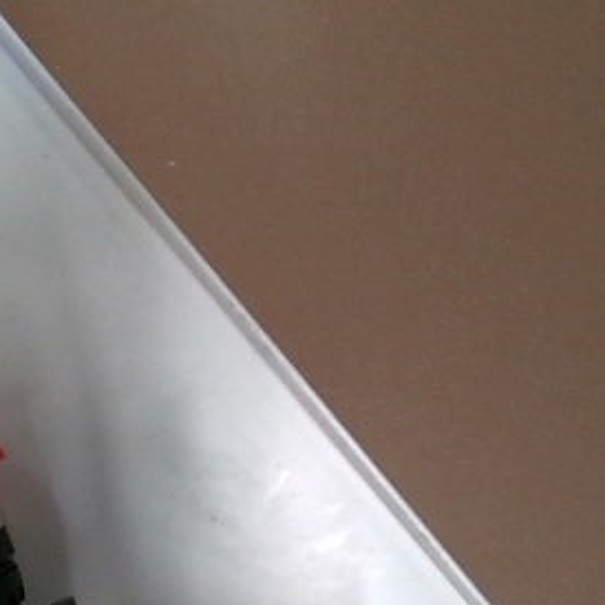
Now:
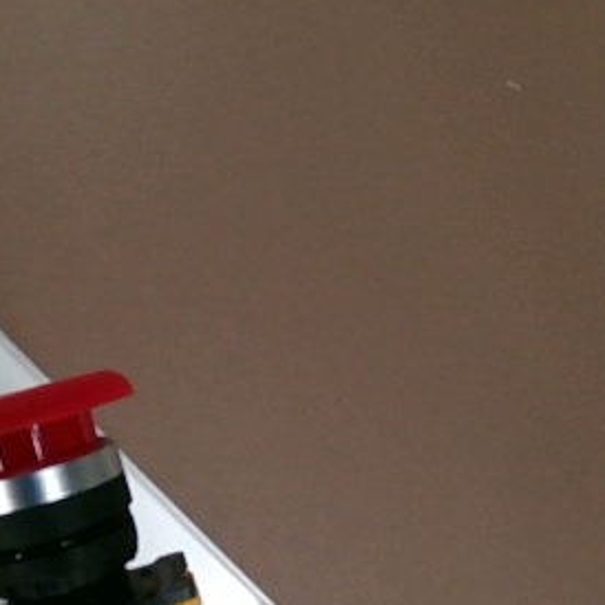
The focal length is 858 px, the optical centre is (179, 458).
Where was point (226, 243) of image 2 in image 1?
[491, 207]
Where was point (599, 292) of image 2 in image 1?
out of view
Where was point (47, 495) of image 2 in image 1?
moved
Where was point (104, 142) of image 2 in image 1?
[340, 60]
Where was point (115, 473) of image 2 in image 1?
moved
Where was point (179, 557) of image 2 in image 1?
moved
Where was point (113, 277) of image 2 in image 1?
[337, 242]
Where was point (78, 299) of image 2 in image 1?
[288, 268]
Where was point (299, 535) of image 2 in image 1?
out of view
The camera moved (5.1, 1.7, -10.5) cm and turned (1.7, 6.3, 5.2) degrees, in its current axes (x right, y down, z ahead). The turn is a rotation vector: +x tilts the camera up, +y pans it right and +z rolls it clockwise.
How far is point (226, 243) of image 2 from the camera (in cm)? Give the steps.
Match in image 1: (491, 207)
Lens distortion: small
With the camera's turn undone = (491, 207) rotated by (-1.7, -6.3, -5.2) degrees = (364, 220)
Shift in x = 364 - 226 = 138 px
Pixels from centre = 364 - 179 = 185 px
Depth = (focal length · move right - pixels from centre · move ahead) / shift = (858 · 5.1 - 185 · (-10.5)) / 138 = (4375.8 - (-1942.5)) / 138 = 6318.3 / 138 = 45.8 cm
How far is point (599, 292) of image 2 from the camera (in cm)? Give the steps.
Match in image 1: out of view, so can't triangulate
Estimated depth ≈ 47.8 cm
